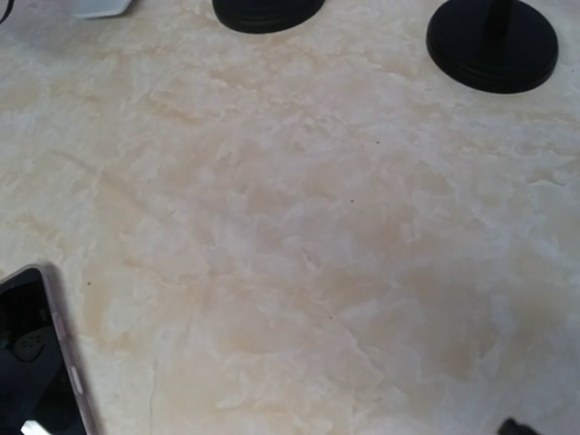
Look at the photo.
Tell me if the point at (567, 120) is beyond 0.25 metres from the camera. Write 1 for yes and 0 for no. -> 1
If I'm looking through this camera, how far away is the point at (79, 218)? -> 34.5 centimetres
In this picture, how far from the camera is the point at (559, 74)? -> 34.0 centimetres
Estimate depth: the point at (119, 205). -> 34.5 centimetres
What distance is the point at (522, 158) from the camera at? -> 31.1 centimetres
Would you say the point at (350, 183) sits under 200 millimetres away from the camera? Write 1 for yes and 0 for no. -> 0
